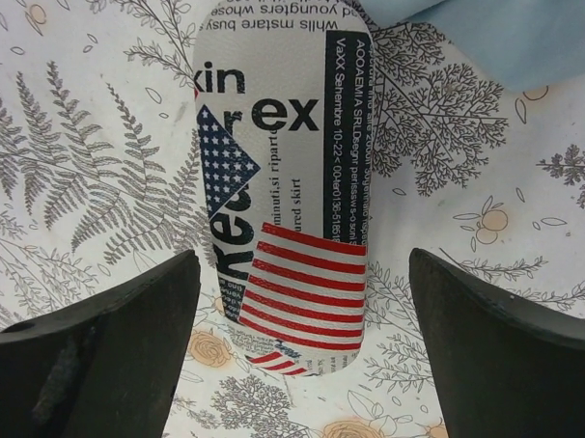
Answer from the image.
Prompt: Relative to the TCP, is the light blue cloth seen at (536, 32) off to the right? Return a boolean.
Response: true

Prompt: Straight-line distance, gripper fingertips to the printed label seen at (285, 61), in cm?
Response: about 7.4 centimeters

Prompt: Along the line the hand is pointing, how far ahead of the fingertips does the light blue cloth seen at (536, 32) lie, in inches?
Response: about 1.7 inches

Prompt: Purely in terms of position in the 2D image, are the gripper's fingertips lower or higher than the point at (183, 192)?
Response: lower

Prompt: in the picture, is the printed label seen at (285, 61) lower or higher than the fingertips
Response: higher

